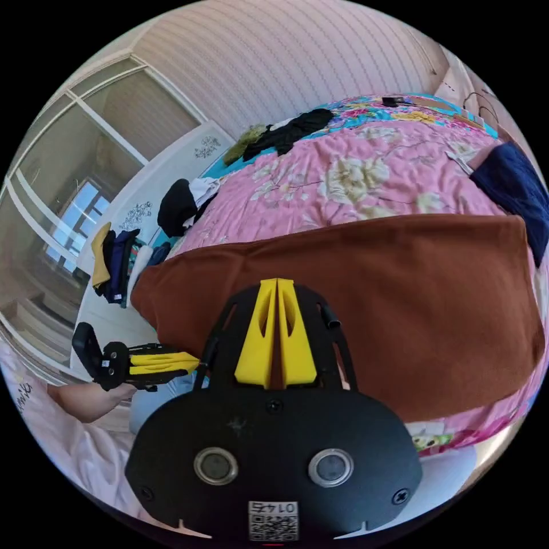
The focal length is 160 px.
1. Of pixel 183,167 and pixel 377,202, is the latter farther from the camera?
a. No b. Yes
a.
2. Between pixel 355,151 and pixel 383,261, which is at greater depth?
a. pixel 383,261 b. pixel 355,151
b.
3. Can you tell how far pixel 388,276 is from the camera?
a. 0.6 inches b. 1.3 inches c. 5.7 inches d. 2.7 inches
c.
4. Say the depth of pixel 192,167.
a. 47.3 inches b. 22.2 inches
a.
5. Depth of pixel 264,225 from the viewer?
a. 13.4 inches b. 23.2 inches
a.
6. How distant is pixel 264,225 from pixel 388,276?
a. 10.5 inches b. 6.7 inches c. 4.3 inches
a.
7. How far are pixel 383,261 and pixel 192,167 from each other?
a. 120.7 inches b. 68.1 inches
b.
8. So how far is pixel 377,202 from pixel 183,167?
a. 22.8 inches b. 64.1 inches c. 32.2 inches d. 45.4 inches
b.
